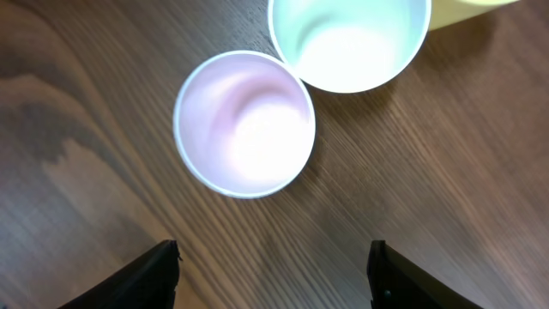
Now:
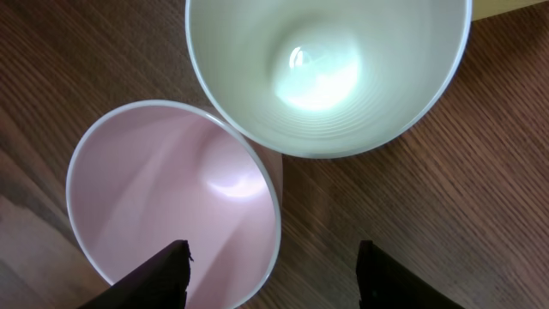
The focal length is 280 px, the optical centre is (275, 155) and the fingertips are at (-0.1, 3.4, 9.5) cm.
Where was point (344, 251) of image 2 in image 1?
[342, 195]
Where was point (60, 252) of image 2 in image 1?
[115, 189]
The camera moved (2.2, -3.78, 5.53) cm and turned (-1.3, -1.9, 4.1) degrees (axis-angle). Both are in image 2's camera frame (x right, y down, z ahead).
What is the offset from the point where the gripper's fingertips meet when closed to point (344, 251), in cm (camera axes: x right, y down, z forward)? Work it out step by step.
In image 1: (342, 195)
Lens distortion: small
With the camera's turn undone = (342, 195) rotated by (1.3, 1.9, -4.1) degrees = (354, 184)
Parallax in y = 184 − 251 = -67 px
Pixels from centre = 184 − 155 = 29 px
Depth = (focal length × move down − pixels from centre × move ahead) ÷ parallax = (280 × (-3.78) − 29 × 5.53) ÷ (-67) = (-1058.4 − 160.37) ÷ (-67) = -1218.77 ÷ (-67) = 18.2 cm
Right of the camera = (x − centre x) × depth ÷ focal length = (344 − 275) × 18.2 ÷ 280 = 4.5 cm
Down from the camera = (y − centre y) × depth ÷ focal length = (251 − 155) × 18.2 ÷ 280 = 6.2 cm
From the fingertips = (right, down, depth) − fingertips = (4.5, 6.2, 18.2) − (-0.1, 3.4, 9.5) = (4.6, 2.8, 8.7) cm
Is that point where the fingertips would close? no
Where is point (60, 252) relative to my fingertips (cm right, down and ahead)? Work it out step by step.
In image 1: (115, 189)
Lens distortion: small
With the camera's turn undone = (115, 189) rotated by (1.3, 1.9, -4.1) degrees = (130, 193)
Parallax in x = 130 − 60 = 70 px
Pixels from centre = 130 − 275 = -145 px
Depth = (focal length × move right − pixels from centre × move ahead) ÷ parallax = (280 × 2.2 − (-145) × 5.53) ÷ 70 = (616 − (-801.85)) ÷ 70 = 1417.85 ÷ 70 = 20.3 cm
Right of the camera ≈ -15.8 cm
Down from the camera ≈ 7.2 cm
From the fingertips = (right, down, depth) − fingertips = (-15.8, 7.2, 20.3) − (-0.1, 3.4, 9.5) = (-15.7, 3.8, 10.8) cm
Is that point where the fingertips would close? no
